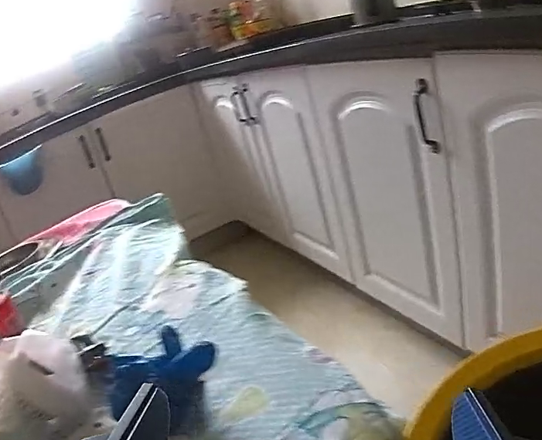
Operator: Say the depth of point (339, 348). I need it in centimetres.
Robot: It's about 120.1 centimetres away.
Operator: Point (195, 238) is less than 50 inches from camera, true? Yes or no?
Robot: no
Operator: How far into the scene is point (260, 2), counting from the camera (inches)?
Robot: Depth: 75.4 inches.
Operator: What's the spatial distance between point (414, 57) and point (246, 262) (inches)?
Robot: ~46.7 inches
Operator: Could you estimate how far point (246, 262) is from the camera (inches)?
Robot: 70.0 inches or so.
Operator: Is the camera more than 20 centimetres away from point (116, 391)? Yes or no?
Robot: yes
